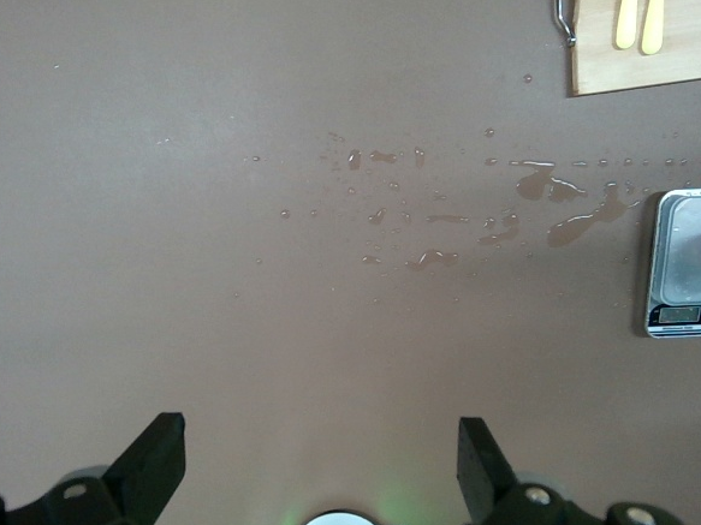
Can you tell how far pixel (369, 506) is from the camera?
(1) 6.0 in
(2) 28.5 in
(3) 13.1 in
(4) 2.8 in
2
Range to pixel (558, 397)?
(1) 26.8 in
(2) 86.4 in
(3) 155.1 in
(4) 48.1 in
1
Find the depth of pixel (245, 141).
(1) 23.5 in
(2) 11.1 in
1
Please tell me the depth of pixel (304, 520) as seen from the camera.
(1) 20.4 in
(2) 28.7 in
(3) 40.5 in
2
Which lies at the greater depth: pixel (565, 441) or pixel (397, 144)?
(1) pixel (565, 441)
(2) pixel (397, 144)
1
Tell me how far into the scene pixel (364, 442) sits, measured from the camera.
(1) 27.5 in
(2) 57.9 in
1
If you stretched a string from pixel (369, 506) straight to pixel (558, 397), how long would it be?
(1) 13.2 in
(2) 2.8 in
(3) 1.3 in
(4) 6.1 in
1
